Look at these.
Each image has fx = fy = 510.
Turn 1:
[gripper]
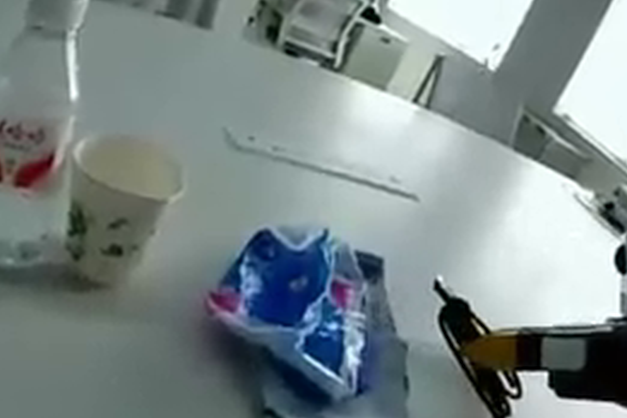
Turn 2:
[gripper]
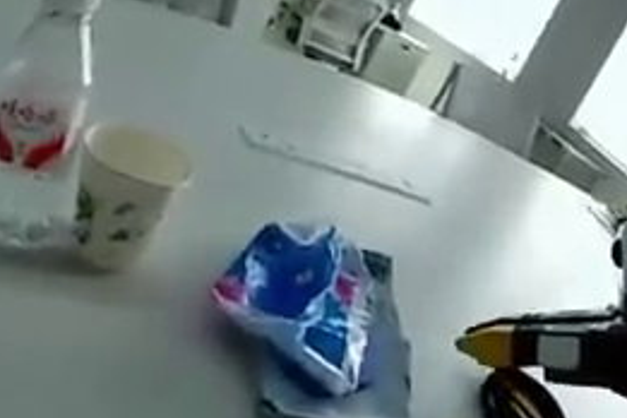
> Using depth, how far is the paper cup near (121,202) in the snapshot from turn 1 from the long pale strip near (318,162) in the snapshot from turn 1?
410 mm
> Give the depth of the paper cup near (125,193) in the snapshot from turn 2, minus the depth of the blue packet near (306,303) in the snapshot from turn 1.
-50 mm
